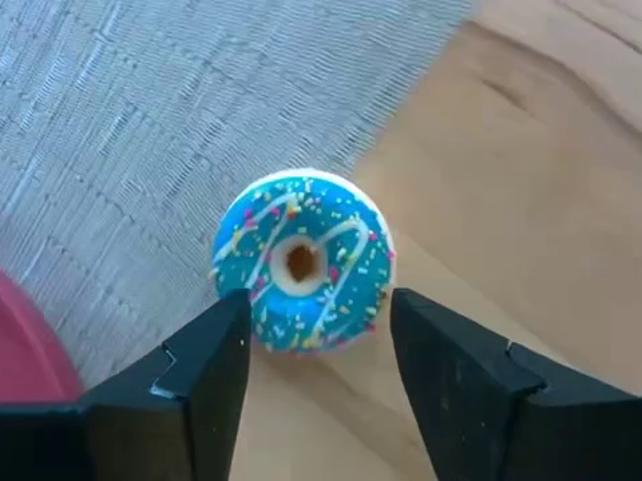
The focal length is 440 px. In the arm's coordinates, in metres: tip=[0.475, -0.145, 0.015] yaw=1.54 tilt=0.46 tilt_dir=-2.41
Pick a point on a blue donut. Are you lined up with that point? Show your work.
Blue donut: pixel (304, 278)
Where the gripper would land: (331, 315)
Gap right in the image ≈ -0.008 m
Gap up in the image ≈ 0.009 m
Image right, in the arm's axes = (cos(yaw), sin(yaw)) = (cos(1.54), sin(1.54)) = (0.031, 1.000)
Image up, in the arm's axes = (-sin(yaw), cos(yaw)) = (-1.000, 0.031)
Move = gap right × image right + gap up × image up = -0.008 × (0.031, 1.000) + 0.009 × (-1.000, 0.031) = (-0.009, -0.008) m
Target = tip + move = (0.475, -0.145) + (-0.009, -0.008) = (0.466, -0.153) m
Length of the move = √((-0.009)² + (-0.008)²) = 0.012 m
Lined up (within 0.02 m)? 0.012 < 0.02, so yes
